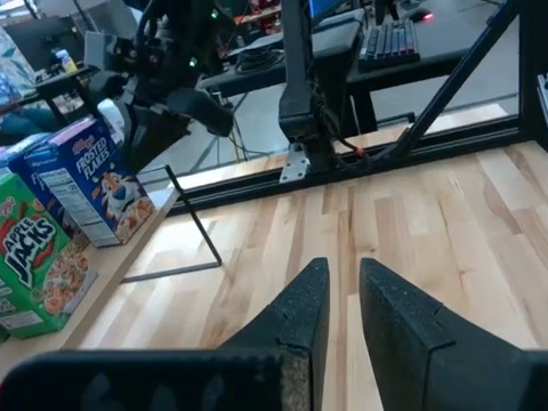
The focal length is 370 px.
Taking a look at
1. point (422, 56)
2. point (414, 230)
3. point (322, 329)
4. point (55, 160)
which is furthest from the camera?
point (422, 56)

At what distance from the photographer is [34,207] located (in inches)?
13.38

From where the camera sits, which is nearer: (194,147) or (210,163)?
(210,163)

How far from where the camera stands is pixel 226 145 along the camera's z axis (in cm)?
360.7

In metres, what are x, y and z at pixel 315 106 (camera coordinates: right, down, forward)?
(0.071, -0.165, 0.615)

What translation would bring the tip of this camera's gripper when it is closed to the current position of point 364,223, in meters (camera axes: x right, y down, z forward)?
(0.116, 0.007, 0.439)

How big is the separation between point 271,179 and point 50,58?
4.296 m

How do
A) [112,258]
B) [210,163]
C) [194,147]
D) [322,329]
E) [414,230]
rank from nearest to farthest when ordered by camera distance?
[322,329] → [112,258] → [414,230] → [210,163] → [194,147]

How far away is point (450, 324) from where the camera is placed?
6.3 cm

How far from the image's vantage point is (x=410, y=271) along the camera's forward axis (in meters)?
0.438

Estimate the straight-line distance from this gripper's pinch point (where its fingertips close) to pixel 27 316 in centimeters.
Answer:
31.3

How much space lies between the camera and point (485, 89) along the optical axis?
8.462 ft

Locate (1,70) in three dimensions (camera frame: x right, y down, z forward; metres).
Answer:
(-3.092, -1.546, 4.528)

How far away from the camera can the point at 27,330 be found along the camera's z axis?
1.077 feet

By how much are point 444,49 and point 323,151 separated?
0.523 m

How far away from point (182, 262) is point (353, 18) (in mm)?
1095

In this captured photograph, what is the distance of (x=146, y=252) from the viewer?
0.690m

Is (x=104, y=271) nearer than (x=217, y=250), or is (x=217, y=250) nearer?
(x=104, y=271)

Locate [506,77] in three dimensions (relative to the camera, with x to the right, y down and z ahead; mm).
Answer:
(1773, -984, 2652)

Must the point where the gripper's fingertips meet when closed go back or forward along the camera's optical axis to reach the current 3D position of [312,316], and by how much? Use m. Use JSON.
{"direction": "back", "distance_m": 0.039}

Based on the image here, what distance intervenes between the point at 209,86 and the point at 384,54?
0.510m

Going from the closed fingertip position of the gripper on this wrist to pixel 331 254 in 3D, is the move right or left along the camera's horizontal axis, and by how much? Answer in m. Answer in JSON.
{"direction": "right", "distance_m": 0.061}

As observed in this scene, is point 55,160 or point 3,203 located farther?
point 55,160

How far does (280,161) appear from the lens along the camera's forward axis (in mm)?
824

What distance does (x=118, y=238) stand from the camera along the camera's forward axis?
41.6cm

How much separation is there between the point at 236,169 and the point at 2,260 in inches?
23.47

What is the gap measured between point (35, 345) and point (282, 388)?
36.5 centimetres
